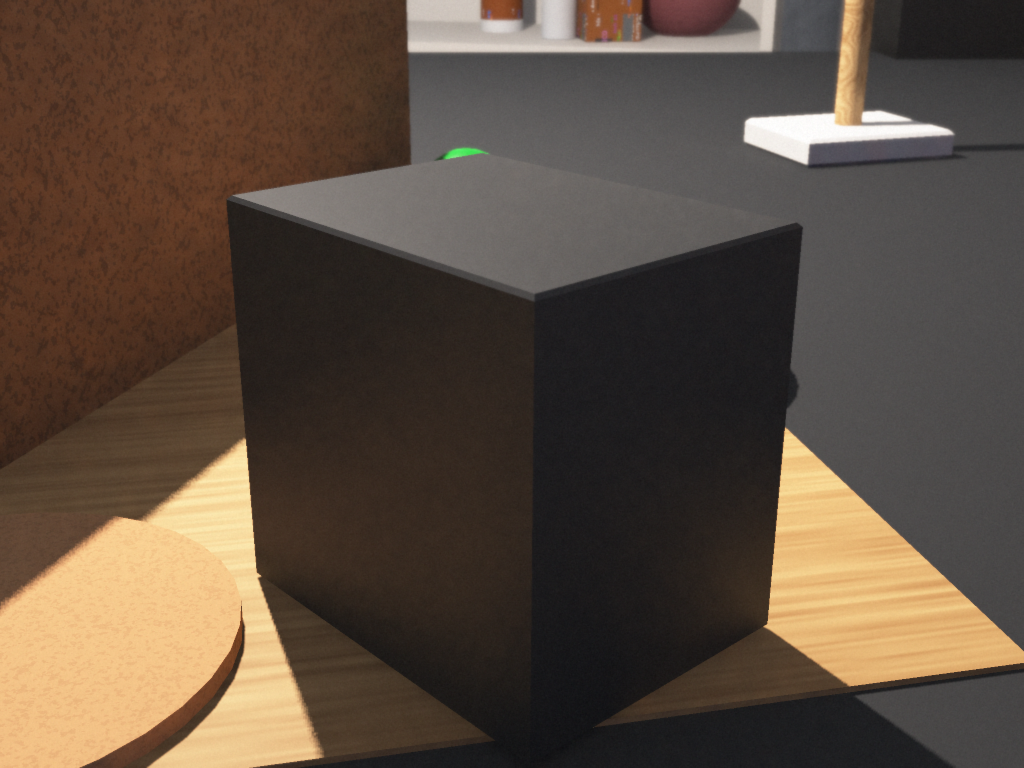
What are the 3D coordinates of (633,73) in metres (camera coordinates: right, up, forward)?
(0.097, 0.247, 1.002)

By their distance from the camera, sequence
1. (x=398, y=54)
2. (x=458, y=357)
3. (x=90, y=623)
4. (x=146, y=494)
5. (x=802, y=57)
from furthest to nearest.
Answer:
(x=802, y=57)
(x=398, y=54)
(x=146, y=494)
(x=90, y=623)
(x=458, y=357)

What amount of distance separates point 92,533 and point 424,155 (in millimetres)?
448

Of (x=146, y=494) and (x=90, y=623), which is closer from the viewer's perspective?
(x=90, y=623)

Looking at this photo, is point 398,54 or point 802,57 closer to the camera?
point 398,54

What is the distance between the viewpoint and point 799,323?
1.388 ft

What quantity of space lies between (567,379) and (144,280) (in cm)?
21.3

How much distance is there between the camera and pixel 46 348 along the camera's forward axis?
1.063ft

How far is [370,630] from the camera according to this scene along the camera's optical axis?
23.4 cm

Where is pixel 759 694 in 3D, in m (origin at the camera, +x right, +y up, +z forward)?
(0.044, -0.056, 0.225)

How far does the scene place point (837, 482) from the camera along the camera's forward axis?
306 millimetres

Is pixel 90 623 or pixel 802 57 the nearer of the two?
pixel 90 623

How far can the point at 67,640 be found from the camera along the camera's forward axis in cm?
23.4

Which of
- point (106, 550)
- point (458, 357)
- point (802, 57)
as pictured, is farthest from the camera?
point (802, 57)

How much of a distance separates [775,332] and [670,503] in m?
0.04

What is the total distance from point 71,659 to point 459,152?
1.007 ft

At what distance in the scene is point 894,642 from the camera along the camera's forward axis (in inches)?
9.49

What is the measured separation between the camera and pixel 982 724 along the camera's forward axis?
0.22 meters

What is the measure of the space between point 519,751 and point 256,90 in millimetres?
273

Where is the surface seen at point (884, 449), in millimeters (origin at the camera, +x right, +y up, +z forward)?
(97, -17, 328)

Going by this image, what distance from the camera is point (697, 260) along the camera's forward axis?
0.20 meters

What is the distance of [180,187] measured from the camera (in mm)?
376

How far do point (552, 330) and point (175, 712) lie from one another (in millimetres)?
95
